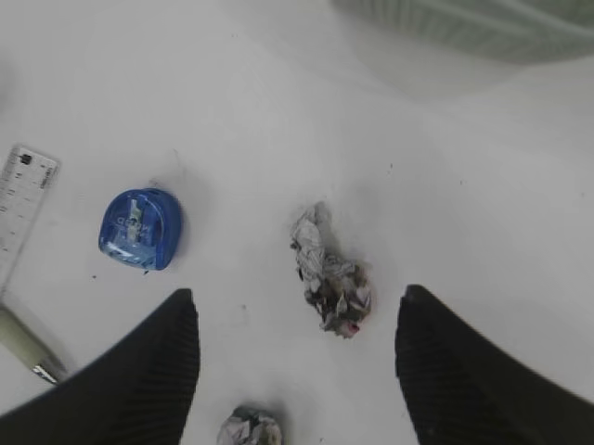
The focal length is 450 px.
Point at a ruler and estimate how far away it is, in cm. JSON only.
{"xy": [28, 171], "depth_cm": 25.4}
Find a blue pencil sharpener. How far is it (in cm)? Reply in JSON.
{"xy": [141, 227], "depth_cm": 22.9}
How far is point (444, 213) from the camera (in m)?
0.23
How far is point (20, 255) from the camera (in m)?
0.26
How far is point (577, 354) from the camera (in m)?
0.22
